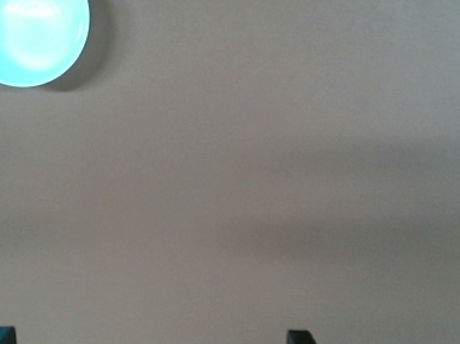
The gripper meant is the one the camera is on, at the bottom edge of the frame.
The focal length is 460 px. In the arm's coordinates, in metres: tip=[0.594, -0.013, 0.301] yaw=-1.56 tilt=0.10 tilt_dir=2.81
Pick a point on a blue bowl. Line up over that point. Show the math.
Blue bowl: at (15, 0)
Spot straight below the gripper: (182, 170)
Offset right in the picture ~ -0.149 m
Offset up in the picture ~ 0.163 m
Picture right, in the arm's axes = (cos(yaw), sin(yaw)) = (cos(-1.56), sin(-1.56)) = (0.011, -1.000)
Picture up, in the arm's axes = (-sin(yaw), cos(yaw)) = (1.000, 0.011)
Move = offset right * picture right + offset up * picture up = -0.149 * (0.011, -1.000) + 0.163 * (1.000, 0.011) = (0.161, 0.151) m
Target = tip + move = (0.594, -0.013) + (0.161, 0.151) = (0.755, 0.138) m
Length of the move = sqrt(0.161**2 + 0.151**2) = 0.221 m
Lined up before moving (within 0.02 m)? 0.221 >= 0.02, so no
